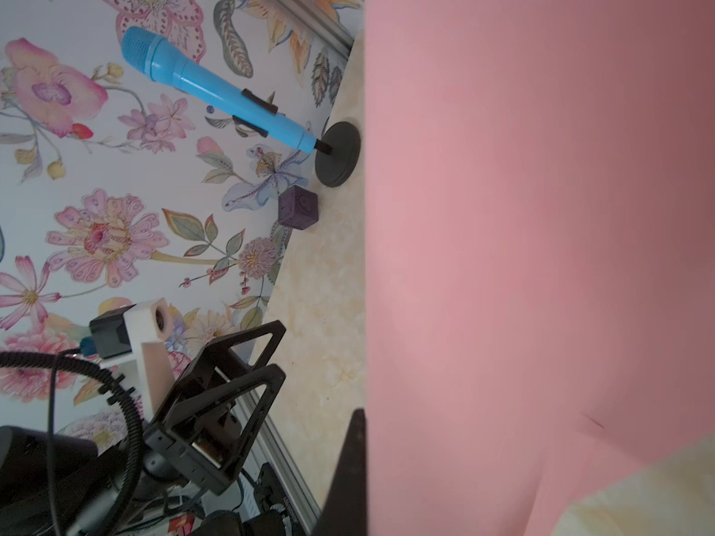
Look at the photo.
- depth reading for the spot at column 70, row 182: 45.2cm.
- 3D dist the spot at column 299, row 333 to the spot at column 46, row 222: 40.3cm.
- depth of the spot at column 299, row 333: 56.8cm.
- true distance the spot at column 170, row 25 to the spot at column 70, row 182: 26.3cm.
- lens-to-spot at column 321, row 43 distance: 58.7cm.
